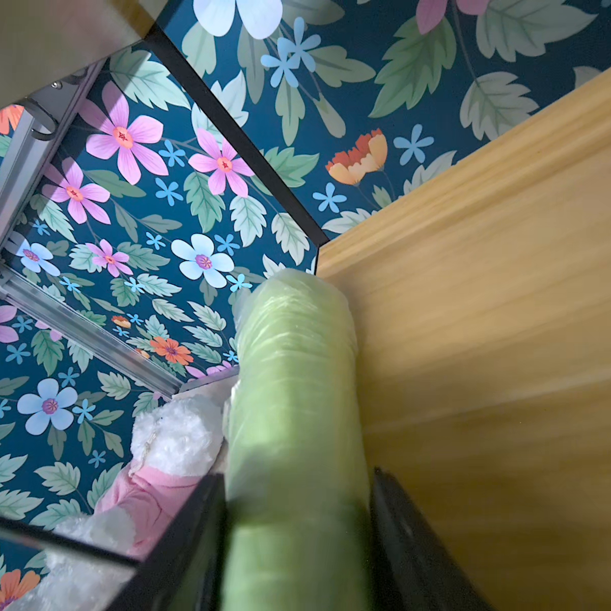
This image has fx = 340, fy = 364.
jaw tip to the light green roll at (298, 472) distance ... 1.3 centimeters
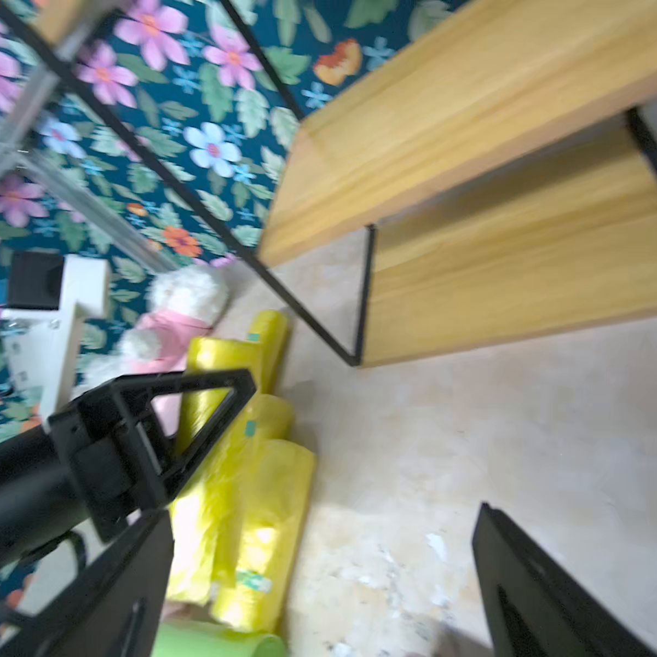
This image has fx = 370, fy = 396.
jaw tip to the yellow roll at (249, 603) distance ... 25.0 centimeters
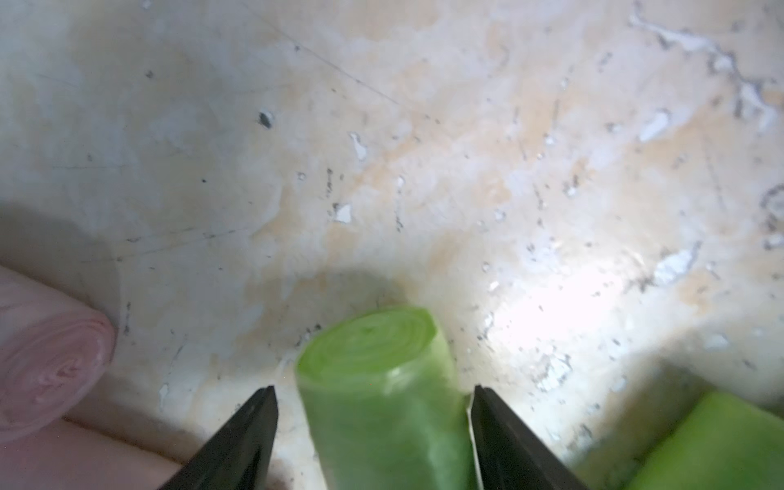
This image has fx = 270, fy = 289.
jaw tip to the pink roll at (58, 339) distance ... 12.5 centimeters
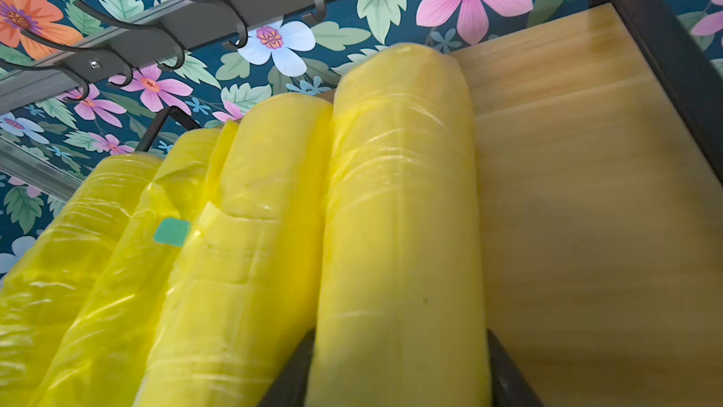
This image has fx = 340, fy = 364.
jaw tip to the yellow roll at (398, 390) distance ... 2.8 centimeters
